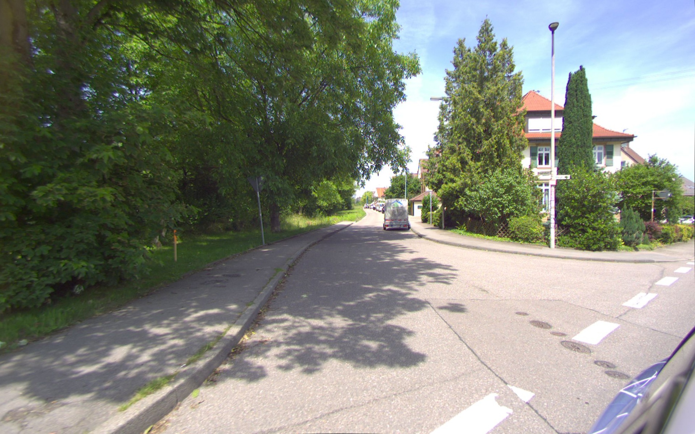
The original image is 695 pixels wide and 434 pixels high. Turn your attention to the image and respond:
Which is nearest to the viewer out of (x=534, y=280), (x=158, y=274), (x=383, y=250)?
(x=158, y=274)

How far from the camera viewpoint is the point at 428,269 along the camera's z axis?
30.8ft

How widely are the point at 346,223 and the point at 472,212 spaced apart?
1606 centimetres

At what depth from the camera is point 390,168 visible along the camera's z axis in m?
19.1

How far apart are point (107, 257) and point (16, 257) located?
1.03 m

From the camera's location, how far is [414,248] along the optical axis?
1400 cm

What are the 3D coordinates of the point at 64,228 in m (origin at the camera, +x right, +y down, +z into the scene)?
(-3.67, 0.19, 4.73)

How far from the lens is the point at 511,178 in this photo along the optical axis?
52.0ft

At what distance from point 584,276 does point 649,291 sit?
5.60 ft

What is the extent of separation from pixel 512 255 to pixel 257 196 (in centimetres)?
1104

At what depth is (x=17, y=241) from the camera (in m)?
4.58

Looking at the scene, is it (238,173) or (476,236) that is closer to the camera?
(238,173)

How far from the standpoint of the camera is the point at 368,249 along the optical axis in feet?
44.5

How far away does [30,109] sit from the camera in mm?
4695

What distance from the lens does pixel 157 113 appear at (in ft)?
15.0

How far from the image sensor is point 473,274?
8.84m

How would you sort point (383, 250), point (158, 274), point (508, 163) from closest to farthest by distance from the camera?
point (158, 274), point (383, 250), point (508, 163)

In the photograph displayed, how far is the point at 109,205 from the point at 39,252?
0.97 m

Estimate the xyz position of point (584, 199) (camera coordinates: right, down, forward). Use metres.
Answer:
(9.68, -0.50, 14.38)

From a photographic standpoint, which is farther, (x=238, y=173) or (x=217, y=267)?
(x=238, y=173)

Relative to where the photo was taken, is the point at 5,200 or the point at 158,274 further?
the point at 158,274

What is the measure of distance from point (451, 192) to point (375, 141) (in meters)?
7.12

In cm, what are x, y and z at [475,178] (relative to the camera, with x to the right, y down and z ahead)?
(707, -175, 1916)
